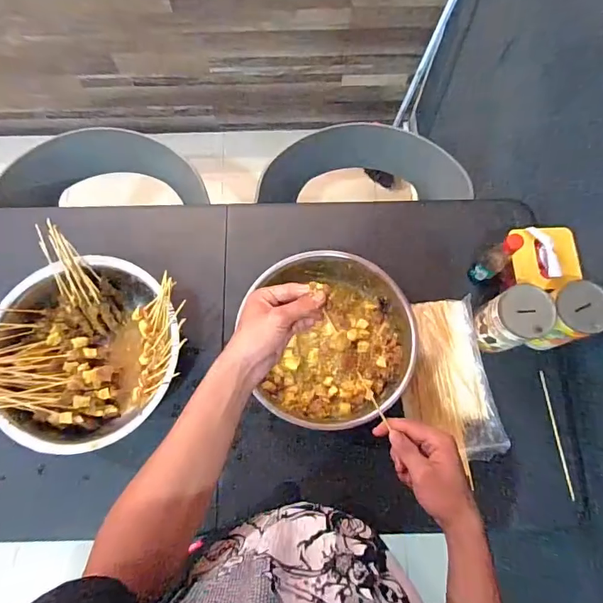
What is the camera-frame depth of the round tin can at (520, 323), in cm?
69.4
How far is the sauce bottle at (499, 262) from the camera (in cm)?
72.1
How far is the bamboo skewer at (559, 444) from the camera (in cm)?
72.7
